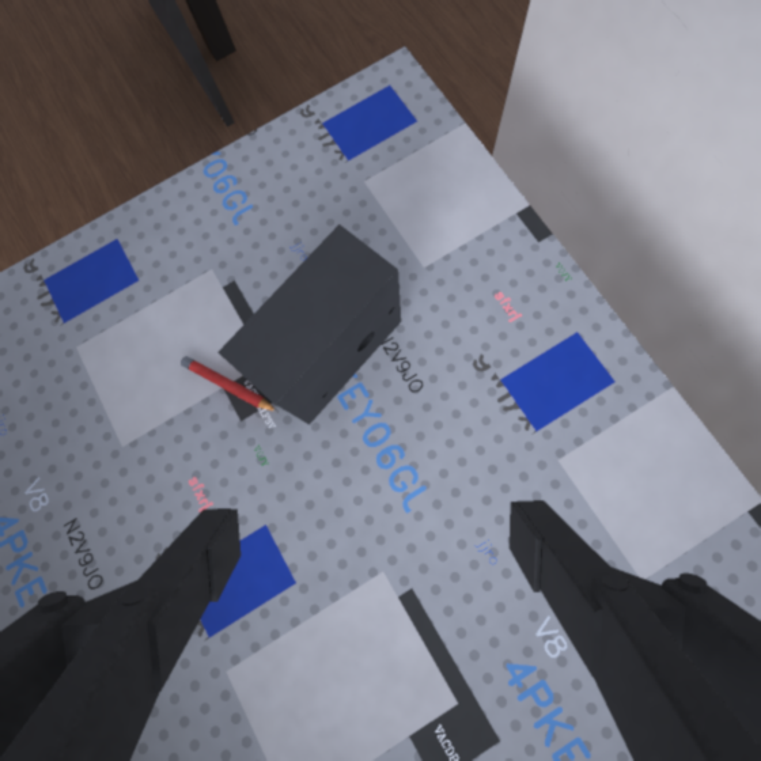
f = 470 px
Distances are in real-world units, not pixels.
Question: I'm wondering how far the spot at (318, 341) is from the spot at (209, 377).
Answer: ~18.7 cm

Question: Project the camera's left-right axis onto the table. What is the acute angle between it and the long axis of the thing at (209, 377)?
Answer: ~28°

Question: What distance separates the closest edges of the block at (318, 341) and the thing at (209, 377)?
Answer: ~1.0 cm

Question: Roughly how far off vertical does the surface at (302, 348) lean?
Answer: ~90°

